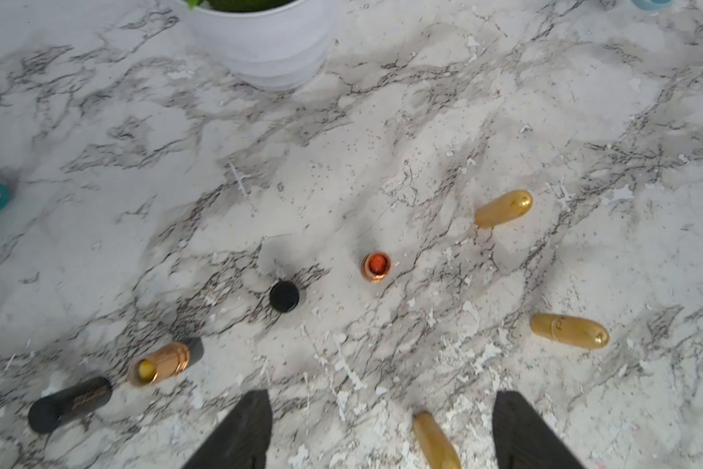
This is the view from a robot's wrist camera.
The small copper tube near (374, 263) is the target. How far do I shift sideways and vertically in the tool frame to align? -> 0.2cm to the left, 7.0cm down.
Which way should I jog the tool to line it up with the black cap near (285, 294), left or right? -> left
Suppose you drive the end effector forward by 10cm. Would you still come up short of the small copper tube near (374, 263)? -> Yep.
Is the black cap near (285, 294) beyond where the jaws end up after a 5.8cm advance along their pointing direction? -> Yep.
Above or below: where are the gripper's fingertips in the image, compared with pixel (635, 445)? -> Above.
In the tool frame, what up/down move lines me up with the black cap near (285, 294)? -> 6.9cm down.
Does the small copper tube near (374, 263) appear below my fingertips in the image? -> Nope.
